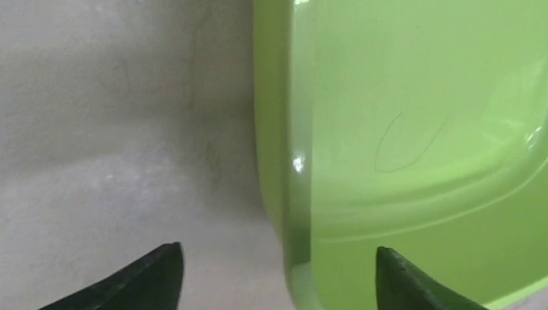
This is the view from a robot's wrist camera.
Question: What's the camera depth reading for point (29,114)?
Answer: It's roughly 17.0cm from the lens.

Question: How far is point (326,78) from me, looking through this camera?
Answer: I'd estimate 21.8cm.

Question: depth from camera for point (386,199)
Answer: 26.9cm, roughly.

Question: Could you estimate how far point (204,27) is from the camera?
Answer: 18.8cm or so.

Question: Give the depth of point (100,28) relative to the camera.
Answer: About 17.1cm from the camera.

